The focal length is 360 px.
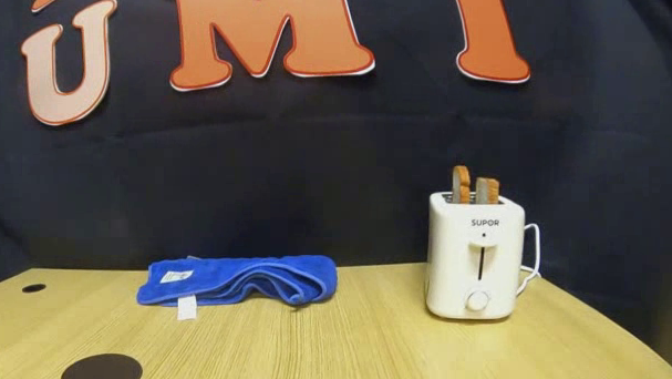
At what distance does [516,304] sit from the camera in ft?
1.445

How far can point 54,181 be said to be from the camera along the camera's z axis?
1.961 ft

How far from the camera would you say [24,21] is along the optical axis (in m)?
0.568

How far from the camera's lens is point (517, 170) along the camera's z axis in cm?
58.5

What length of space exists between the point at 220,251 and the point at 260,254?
7.8cm

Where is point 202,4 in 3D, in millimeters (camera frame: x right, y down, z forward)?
(-220, -422, 576)

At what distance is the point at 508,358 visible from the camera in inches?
12.10

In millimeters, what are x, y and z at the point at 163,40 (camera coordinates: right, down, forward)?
(-304, -347, 581)

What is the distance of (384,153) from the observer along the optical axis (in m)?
0.601

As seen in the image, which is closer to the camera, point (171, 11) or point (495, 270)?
point (495, 270)

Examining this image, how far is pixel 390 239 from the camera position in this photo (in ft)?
2.071

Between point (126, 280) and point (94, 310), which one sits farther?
point (126, 280)

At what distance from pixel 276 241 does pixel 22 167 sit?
2.101 ft

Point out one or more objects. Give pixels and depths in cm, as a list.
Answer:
- white toaster [477,256]: 39.7 cm
- dark round coaster [101,375]: 25.6 cm
- folded blue cloth [239,278]: 50.8 cm

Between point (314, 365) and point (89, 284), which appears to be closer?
point (314, 365)

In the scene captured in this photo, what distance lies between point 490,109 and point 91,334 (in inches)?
29.01

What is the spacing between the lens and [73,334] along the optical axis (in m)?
0.335

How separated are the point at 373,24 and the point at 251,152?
344 millimetres
